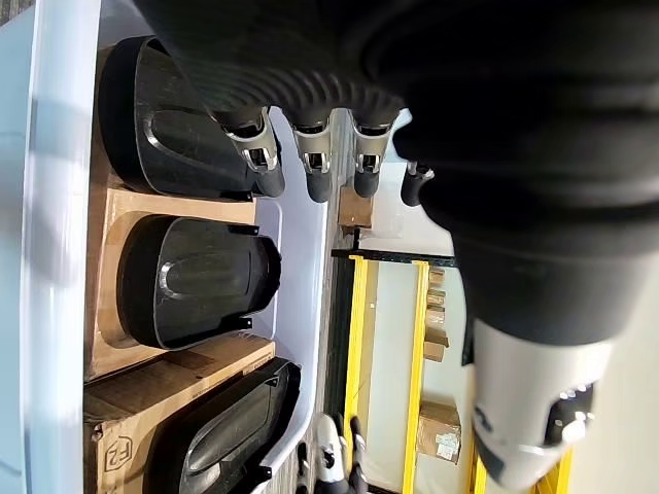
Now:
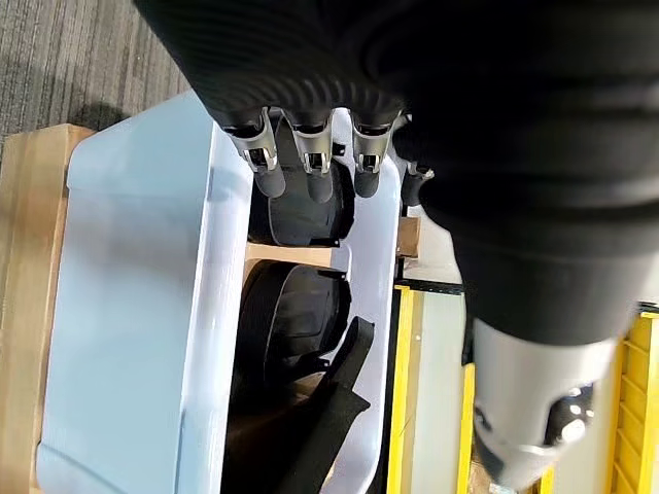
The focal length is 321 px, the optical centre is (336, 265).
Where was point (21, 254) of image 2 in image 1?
out of view
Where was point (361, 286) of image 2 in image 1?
[292, 251]
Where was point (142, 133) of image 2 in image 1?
out of view
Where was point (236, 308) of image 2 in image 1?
[80, 263]
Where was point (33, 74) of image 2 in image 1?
out of view
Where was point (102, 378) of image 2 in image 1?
out of view
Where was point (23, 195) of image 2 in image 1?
out of view
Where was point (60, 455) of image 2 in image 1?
out of view
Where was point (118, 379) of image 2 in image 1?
out of view
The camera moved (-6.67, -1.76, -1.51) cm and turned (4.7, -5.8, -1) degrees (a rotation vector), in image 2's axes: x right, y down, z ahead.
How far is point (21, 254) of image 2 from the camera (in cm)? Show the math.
In image 1: out of view, so can't triangulate
Estimated depth ≈ 35.9 cm
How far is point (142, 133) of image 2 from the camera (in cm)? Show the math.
In image 1: out of view, so can't triangulate
Estimated depth ≈ 27.9 cm
